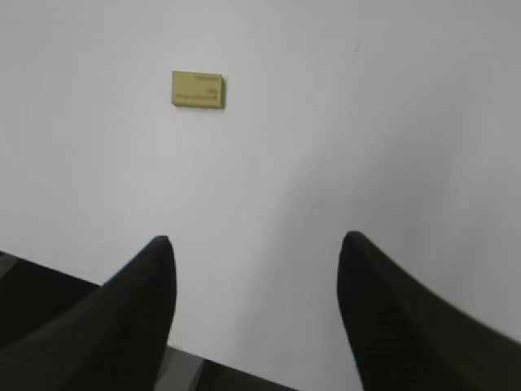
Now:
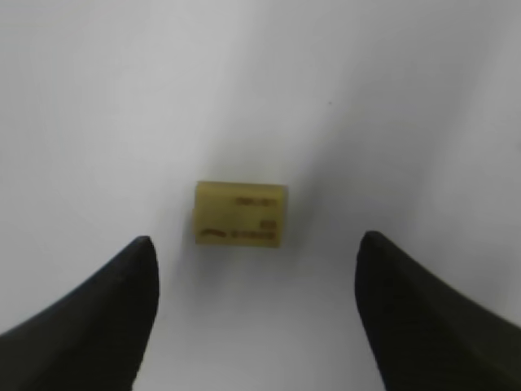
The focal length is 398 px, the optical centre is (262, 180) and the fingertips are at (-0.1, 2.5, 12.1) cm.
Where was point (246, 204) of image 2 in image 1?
[200, 79]
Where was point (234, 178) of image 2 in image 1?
[195, 72]
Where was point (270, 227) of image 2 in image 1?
[214, 93]
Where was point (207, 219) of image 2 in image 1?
[178, 88]
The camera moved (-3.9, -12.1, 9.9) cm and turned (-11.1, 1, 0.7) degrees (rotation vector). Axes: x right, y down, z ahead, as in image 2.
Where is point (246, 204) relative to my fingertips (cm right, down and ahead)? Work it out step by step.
Match in image 1: (200, 79)
Lens distortion: small
Without the rotation = (200, 79) rotated by (11.1, -1, -0.7) degrees = (186, -8)
Shift in y = -8 - 204 = -212 px
Pixels from centre = -8 - 180 = -188 px
Depth = (focal length * move down - pixels from centre * move ahead) / shift = (398 * (-12.1) - (-188) * 9.9) / (-212) = (-4815.8 - (-1861.2)) / (-212) = -2954.6 / (-212) = 13.9 cm
Right of the camera = (x - centre x) * depth / focal length = (246 - 262) * 13.9 / 398 = -0.6 cm
Down from the camera = (y - centre y) * depth / focal length = (204 - 180) * 13.9 / 398 = 0.8 cm
From the fingertips = (right, down, depth) - fingertips = (-0.6, 0.8, 13.9) - (-0.1, 2.5, 12.1) = (-0.5, -1.7, 1.8) cm
Is that point where the fingertips would close? no
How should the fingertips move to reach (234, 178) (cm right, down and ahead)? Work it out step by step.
Match in image 1: (195, 72)
Lens distortion: small
Without the rotation = (195, 72) rotated by (11.1, -1, -0.7) degrees = (180, -16)
Shift in y = -16 - 178 = -194 px
Pixels from centre = -16 - 180 = -196 px
Depth = (focal length * move down - pixels from centre * move ahead) / shift = (398 * (-12.1) - (-196) * 9.9) / (-194) = (-4815.8 - (-1940.4)) / (-194) = -2875.4 / (-194) = 14.8 cm
Right of the camera = (x - centre x) * depth / focal length = (234 - 262) * 14.8 / 398 = -1.0 cm
Down from the camera = (y - centre y) * depth / focal length = (178 - 180) * 14.8 / 398 = -0.1 cm
From the fingertips = (right, down, depth) - fingertips = (-1.0, -0.1, 14.8) - (-0.1, 2.5, 12.1) = (-0.9, -2.6, 2.7) cm
Is that point where the fingertips would close? no
